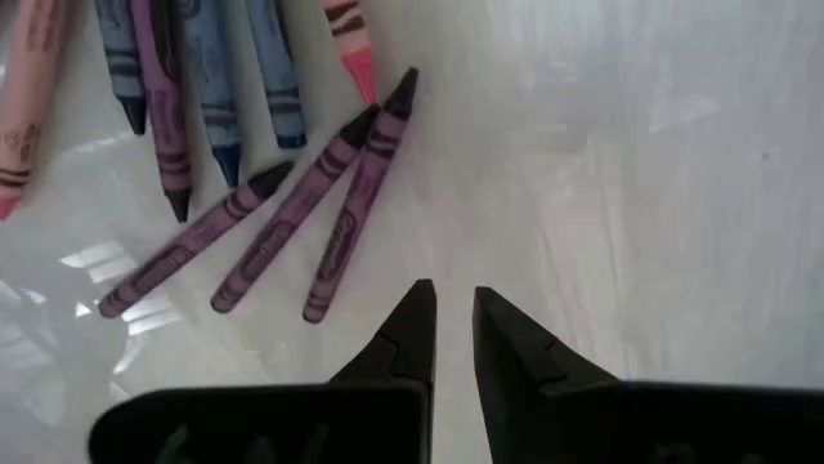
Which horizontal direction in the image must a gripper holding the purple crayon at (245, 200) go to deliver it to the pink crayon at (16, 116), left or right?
left
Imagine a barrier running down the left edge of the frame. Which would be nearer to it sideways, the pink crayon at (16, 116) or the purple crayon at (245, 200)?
the pink crayon
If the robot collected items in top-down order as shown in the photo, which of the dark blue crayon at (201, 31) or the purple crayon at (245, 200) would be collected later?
the purple crayon
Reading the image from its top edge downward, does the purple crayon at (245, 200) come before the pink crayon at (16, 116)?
no
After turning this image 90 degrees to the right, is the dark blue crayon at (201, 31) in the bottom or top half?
top
